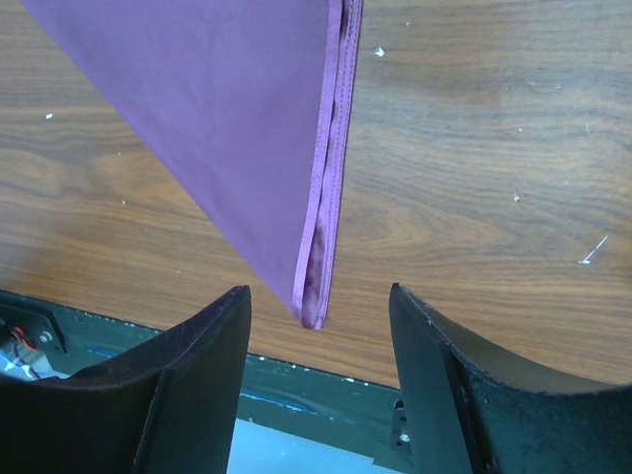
farther object (point (x=38, y=22) | point (x=525, y=371)): point (x=38, y=22)
point (x=431, y=66) camera depth (cm): 23.3
farther of point (x=95, y=250) and point (x=48, y=320): point (x=48, y=320)
distance between point (x=431, y=66) and point (x=592, y=30) (cm): 7.9
point (x=592, y=30) observed depth (cm): 20.2
